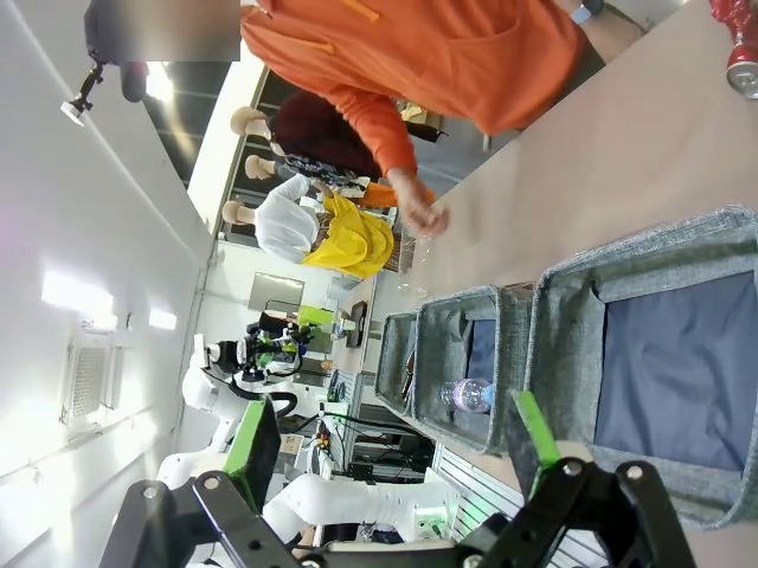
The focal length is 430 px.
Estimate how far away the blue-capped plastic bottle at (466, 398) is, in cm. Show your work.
Physical size ≈ 5.1 cm
Edge pixels: (466, 379), (466, 411)
Size in pixels = 411 - 379 = 32 px
Depth = focal length · physical size / size in pixels = 430 · 5.1 / 32 = 68.5 cm
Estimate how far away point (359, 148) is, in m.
2.049
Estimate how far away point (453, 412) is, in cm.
75.6
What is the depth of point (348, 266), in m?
2.716
